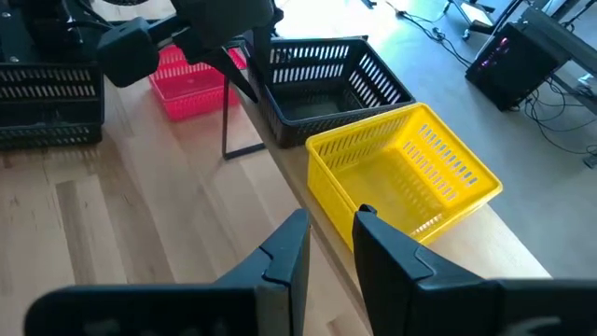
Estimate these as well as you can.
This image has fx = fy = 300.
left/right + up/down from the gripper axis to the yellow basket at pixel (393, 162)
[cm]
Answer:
8.7 cm right and 5.3 cm down
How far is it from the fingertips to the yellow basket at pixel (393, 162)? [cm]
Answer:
23.7 cm
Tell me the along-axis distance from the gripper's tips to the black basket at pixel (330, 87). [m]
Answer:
0.331 m
